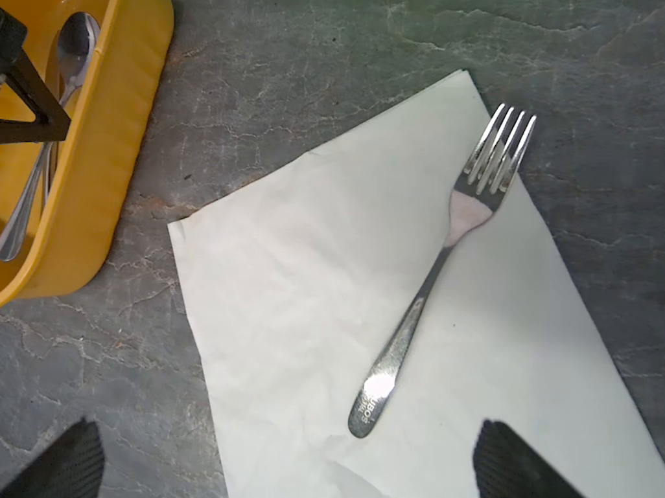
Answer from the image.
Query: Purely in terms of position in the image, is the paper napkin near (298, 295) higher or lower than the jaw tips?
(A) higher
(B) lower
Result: (A)
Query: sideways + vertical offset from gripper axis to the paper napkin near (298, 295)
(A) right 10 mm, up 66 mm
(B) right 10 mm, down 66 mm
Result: (B)
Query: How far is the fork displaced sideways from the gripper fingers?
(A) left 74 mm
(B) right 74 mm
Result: (B)
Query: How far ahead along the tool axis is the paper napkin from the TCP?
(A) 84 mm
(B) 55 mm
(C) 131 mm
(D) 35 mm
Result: (C)
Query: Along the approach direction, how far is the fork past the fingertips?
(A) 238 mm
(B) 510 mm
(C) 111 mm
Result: (C)
